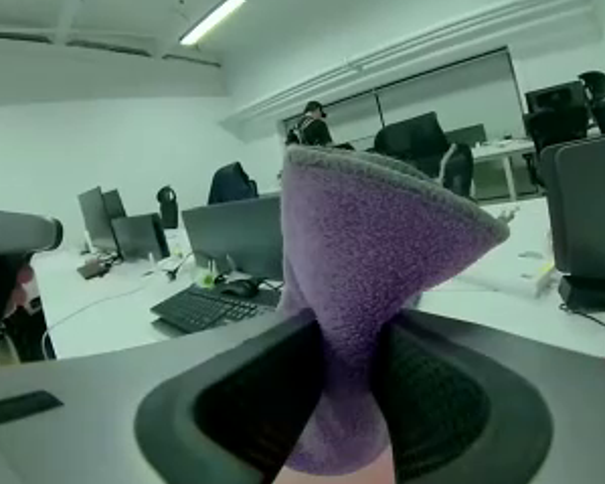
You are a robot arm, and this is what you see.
(1) Identify whichever of the point at (460, 325) and the point at (173, 100) lies farther from the camera.
1) the point at (173, 100) 2) the point at (460, 325)
Solution: 1
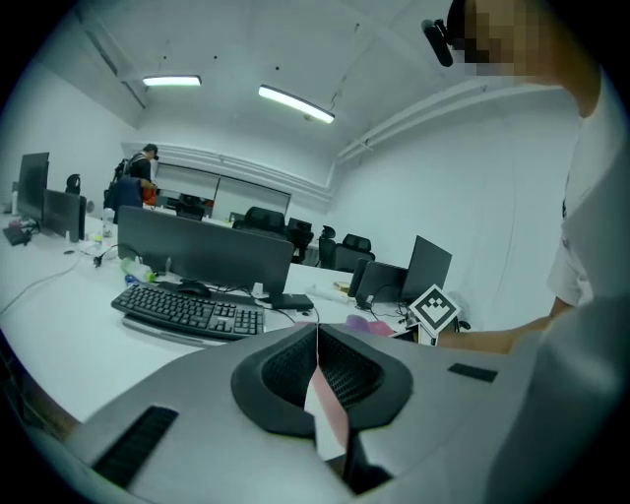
(2) Identify whichever of the point at (430, 180) and the point at (222, 339) lies farther from the camera.
1) the point at (430, 180) 2) the point at (222, 339)
Solution: 1
